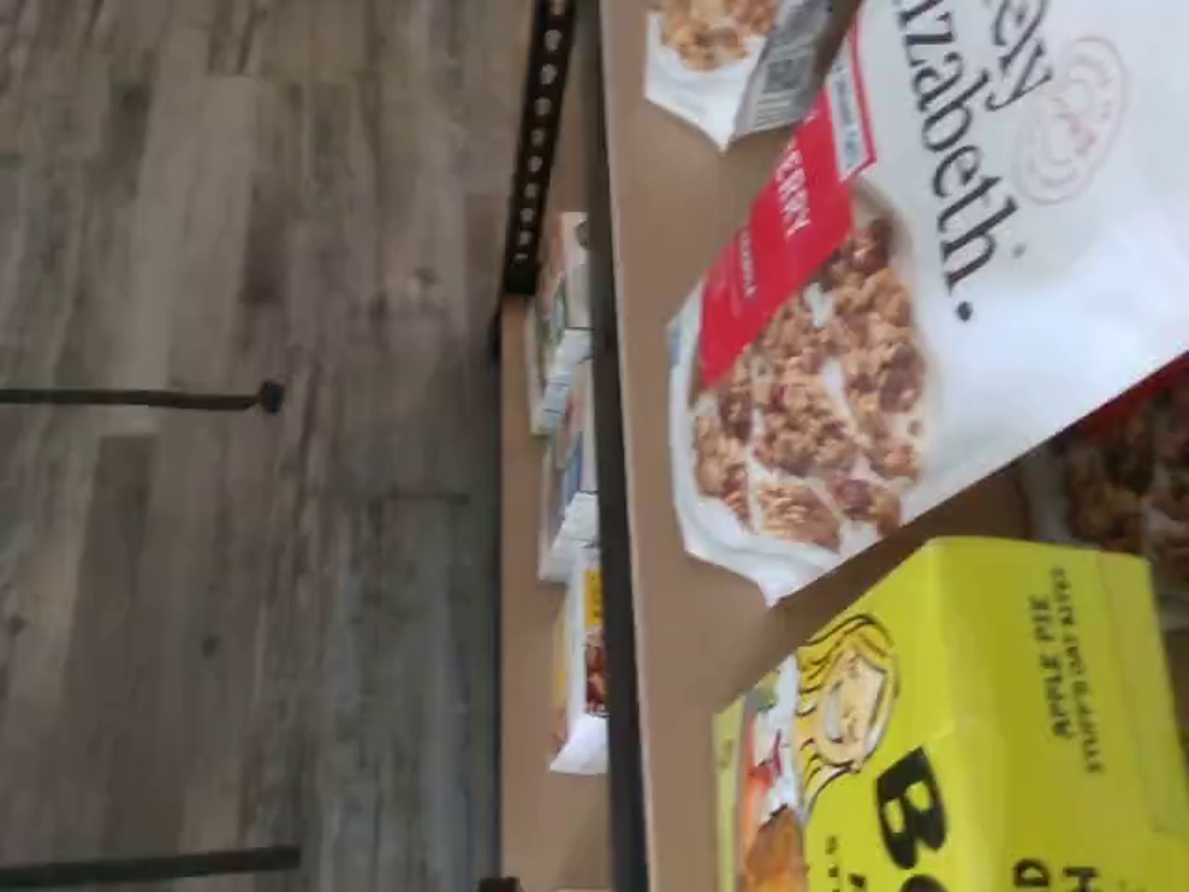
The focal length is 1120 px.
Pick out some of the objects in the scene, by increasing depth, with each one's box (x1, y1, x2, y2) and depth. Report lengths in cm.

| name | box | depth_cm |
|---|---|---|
| yellow snack box | [713, 539, 1189, 892] | 21.3 |
| white granola bag | [669, 0, 1189, 602] | 26.2 |
| white granola bag | [645, 0, 830, 149] | 45.0 |
| white food box | [550, 548, 608, 775] | 82.7 |
| white food box | [539, 361, 598, 582] | 94.1 |
| white food box | [524, 212, 591, 435] | 101.7 |

